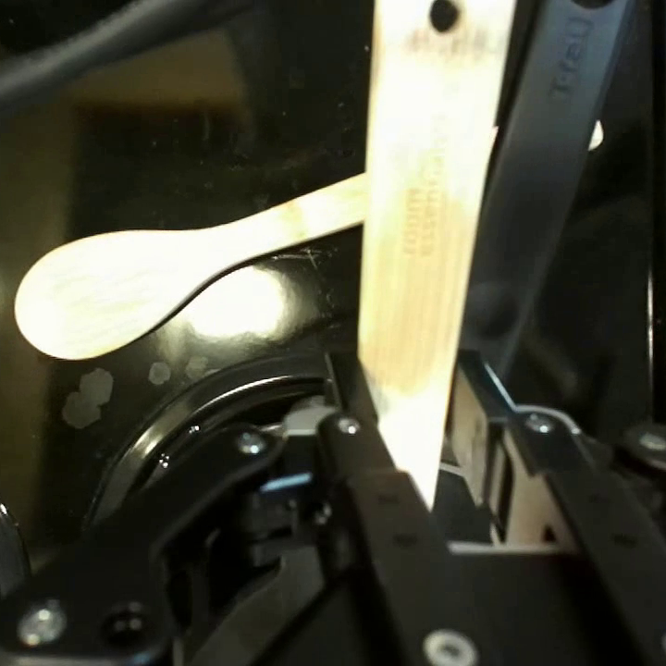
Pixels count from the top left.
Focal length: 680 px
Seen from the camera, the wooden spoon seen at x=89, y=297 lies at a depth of 33.7 centimeters.
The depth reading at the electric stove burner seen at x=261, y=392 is 32.9 centimeters.
